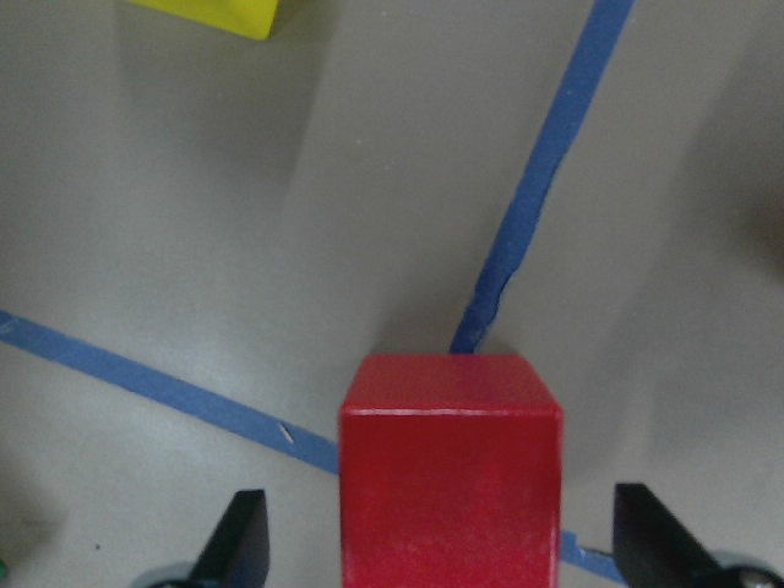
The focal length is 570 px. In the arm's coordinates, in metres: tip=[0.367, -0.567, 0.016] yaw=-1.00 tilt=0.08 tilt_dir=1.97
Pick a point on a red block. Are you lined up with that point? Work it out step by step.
Red block: pixel (450, 477)
Going straight down, the gripper lands at: (437, 503)
Offset right in the image ~ 0.004 m
Offset up in the image ~ 0.023 m
Image right, in the arm's axes = (cos(yaw), sin(yaw)) = (cos(-1.00), sin(-1.00)) = (0.540, -0.841)
Image up, in the arm's axes = (-sin(yaw), cos(yaw)) = (0.841, 0.540)
Move = offset right * image right + offset up * image up = 0.004 * (0.540, -0.841) + 0.023 * (0.841, 0.540) = (0.022, 0.009) m
Target = tip + move = (0.367, -0.567) + (0.022, 0.009) = (0.389, -0.558) m
Length of the move = sqrt(0.022**2 + 0.009**2) = 0.024 m
Lined up (within 0.02 m)? 0.024 >= 0.02, so no
